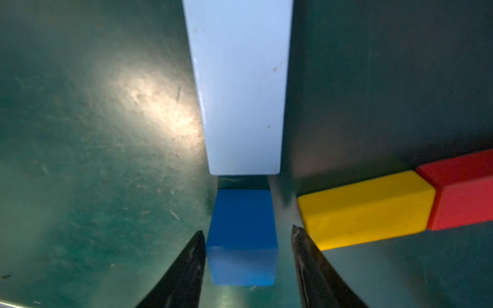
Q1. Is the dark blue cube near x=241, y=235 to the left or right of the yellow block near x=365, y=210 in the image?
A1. Left.

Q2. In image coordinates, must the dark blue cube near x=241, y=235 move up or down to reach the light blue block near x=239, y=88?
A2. Up.

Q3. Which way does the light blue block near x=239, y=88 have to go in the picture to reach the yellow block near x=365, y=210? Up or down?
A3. Down.

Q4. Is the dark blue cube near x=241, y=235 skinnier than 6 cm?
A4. Yes.

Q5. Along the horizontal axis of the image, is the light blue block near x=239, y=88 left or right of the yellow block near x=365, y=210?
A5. Left.

